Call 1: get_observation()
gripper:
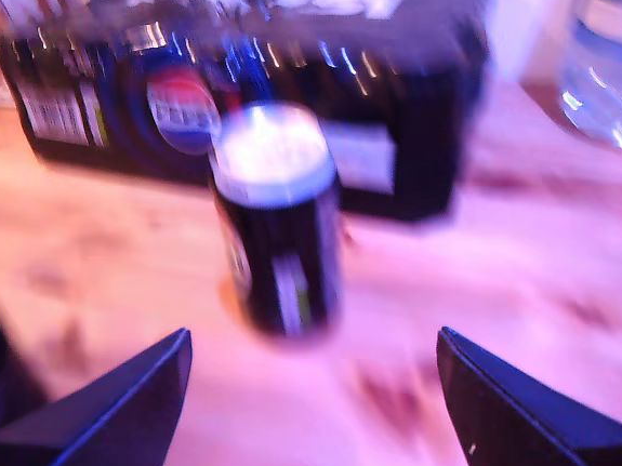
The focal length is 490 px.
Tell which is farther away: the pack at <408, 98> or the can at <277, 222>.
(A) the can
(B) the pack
(B)
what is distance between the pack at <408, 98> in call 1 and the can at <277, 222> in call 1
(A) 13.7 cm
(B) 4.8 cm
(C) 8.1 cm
(A)
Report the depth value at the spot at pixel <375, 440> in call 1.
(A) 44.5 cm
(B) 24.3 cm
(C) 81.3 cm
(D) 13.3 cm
(B)
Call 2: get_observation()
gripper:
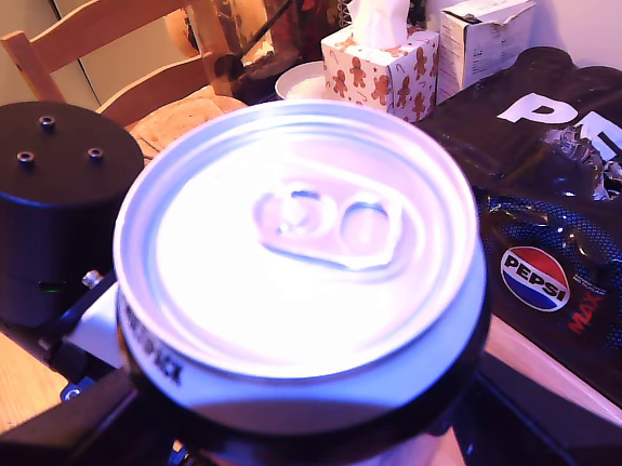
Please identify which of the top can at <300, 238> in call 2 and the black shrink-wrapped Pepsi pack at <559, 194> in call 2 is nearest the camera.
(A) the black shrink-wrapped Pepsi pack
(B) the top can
(B)
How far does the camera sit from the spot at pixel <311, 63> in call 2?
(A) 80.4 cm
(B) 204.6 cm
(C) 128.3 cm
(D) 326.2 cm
(A)
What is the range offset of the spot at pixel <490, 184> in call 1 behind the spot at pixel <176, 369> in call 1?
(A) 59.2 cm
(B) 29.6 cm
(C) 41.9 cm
(B)
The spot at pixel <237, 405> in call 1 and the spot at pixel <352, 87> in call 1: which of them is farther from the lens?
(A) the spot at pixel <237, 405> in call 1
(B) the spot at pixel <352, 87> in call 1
(B)
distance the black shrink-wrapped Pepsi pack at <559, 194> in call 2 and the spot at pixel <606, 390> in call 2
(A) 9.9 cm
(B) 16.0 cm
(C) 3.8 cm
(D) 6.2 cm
(B)
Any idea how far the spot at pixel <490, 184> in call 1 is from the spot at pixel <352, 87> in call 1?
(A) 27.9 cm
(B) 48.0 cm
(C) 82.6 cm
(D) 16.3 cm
(D)
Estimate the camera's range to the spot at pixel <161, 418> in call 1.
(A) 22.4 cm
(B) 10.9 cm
(B)
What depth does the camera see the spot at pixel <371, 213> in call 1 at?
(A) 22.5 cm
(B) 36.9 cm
(B)
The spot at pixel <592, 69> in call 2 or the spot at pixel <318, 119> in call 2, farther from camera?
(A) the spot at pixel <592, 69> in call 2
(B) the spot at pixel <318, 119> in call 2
(A)
